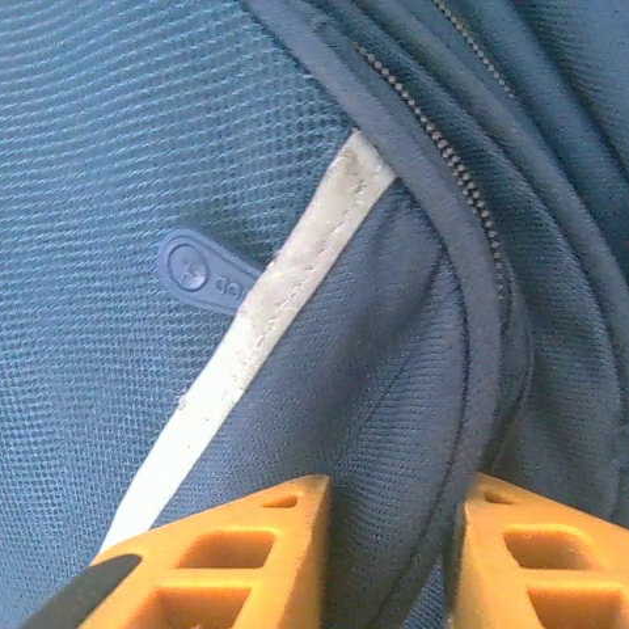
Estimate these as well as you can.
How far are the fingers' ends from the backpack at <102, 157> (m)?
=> Estimated at 0.081 metres.
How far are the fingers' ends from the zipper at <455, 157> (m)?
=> Estimated at 0.064 metres.
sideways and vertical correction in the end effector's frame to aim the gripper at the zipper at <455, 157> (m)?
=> Aligning the claw with the zipper at <455, 157> in the gripper frame takes 0.010 metres to the right and 0.058 metres up.
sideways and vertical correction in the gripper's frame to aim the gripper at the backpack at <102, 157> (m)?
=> The gripper should go 0.051 metres to the left and 0.059 metres up.
